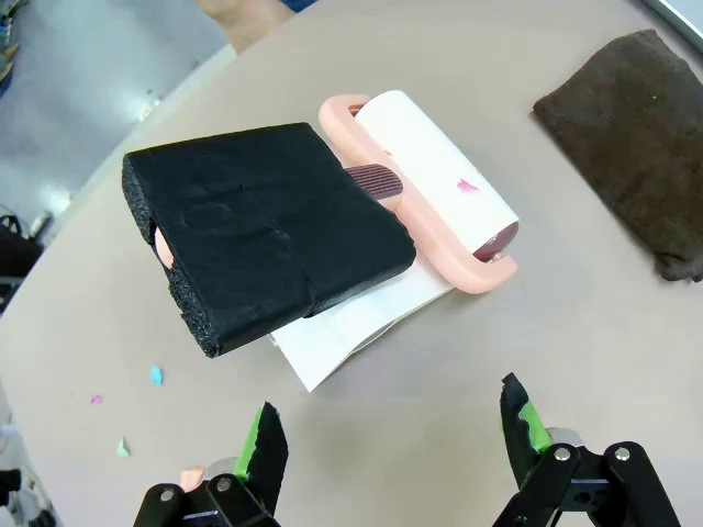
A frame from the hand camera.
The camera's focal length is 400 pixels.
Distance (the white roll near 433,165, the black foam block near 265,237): 0.11 m
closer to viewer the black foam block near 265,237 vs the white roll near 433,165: The black foam block
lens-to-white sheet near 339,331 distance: 0.19 m
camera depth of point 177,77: 1.07 m
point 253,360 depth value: 0.25 m
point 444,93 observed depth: 0.26 m
